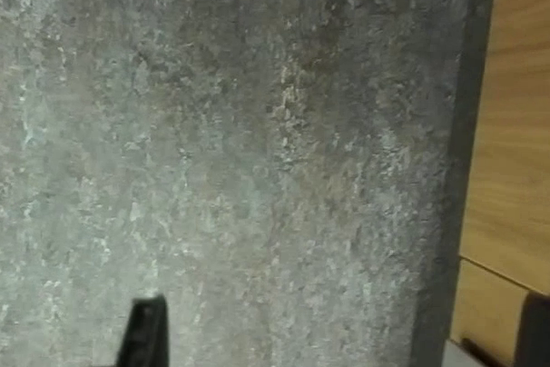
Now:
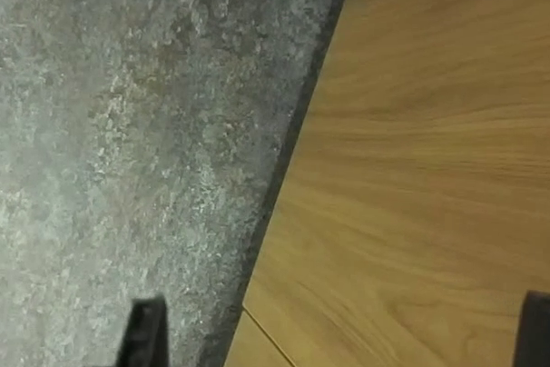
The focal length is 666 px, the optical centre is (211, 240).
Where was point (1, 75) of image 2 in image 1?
[182, 95]
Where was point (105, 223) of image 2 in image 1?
[302, 207]
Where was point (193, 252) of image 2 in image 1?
[390, 214]
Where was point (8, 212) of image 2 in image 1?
[213, 217]
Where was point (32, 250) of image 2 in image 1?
[241, 247]
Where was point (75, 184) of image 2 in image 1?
[268, 178]
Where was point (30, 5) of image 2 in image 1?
[193, 24]
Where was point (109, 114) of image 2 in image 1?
[285, 104]
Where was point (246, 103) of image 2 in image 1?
[412, 59]
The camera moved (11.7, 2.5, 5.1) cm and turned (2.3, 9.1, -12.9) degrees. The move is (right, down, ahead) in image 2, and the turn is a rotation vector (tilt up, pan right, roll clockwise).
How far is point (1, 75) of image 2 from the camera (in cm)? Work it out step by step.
Same point in image 1: (182, 95)
Lens distortion: small
Without the rotation = (182, 95) rotated by (-2.3, -9.1, 12.9) degrees = (107, 106)
Disparity in x = 107 − 1 = 106 px
Pixels from centre = 107 − 211 = -104 px
Depth = (focal length × move right − pixels from centre × move ahead) / disparity = (666 × 11.7 − (-104) × 5.1) / 106 = (7792.2 − (-530.4)) / 106 = 8322.6 / 106 = 78.5 cm
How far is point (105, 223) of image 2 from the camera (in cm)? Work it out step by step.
Same point in image 1: (302, 207)
Lens distortion: small
Without the rotation = (302, 207) rotated by (-2.3, -9.1, 12.9) degrees = (199, 243)
Disparity in x = 199 − 105 = 94 px
Pixels from centre = 199 − 211 = -12 px
Depth = (focal length × move right − pixels from centre × move ahead) / disparity = (666 × 11.7 − (-12) × 5.1) / 94 = (7792.2 − (-61.2)) / 94 = 7853.4 / 94 = 83.5 cm
